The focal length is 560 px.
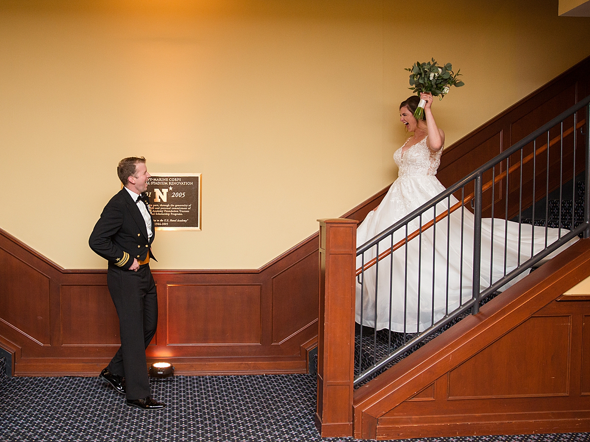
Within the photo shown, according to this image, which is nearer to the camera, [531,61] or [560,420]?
[560,420]

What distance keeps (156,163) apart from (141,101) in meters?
0.56

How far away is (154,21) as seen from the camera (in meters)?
4.87

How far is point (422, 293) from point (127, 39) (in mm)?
3295

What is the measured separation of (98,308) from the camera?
4.89 metres

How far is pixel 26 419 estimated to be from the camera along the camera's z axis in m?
3.75

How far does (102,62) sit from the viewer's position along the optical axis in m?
4.84

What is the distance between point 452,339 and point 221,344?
2.24m

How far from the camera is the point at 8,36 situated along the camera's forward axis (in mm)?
4763

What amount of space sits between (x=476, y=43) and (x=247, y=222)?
2686 millimetres

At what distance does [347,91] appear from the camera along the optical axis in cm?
507

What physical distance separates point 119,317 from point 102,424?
732 mm

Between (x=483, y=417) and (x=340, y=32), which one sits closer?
(x=483, y=417)

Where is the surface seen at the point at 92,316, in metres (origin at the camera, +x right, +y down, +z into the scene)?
(-1.78, 0.84, 4.89)

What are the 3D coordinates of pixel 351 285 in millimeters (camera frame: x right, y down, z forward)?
(354, 406, 3497)

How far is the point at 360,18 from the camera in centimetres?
507

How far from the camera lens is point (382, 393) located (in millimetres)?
3478

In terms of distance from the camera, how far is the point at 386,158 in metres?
5.14

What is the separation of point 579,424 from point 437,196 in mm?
1742

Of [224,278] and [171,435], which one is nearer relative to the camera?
[171,435]

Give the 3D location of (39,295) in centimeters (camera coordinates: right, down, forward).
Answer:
(-224, 65, 486)
